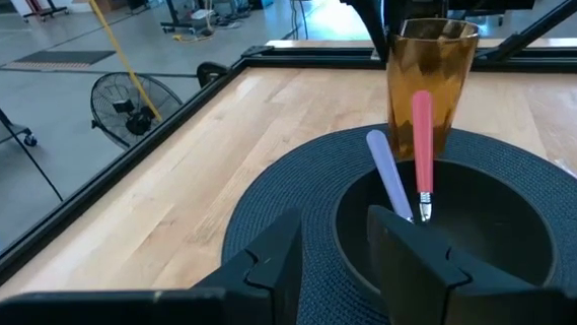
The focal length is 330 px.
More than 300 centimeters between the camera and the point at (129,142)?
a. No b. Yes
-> a
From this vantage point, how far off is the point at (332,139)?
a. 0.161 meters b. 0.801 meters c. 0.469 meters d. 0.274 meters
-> c
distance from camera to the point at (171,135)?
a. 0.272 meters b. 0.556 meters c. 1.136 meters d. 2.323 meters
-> b
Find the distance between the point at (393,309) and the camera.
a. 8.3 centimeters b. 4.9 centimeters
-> a
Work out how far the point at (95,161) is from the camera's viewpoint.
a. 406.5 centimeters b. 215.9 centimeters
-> b
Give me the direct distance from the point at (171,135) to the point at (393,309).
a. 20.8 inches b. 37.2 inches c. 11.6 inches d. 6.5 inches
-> a
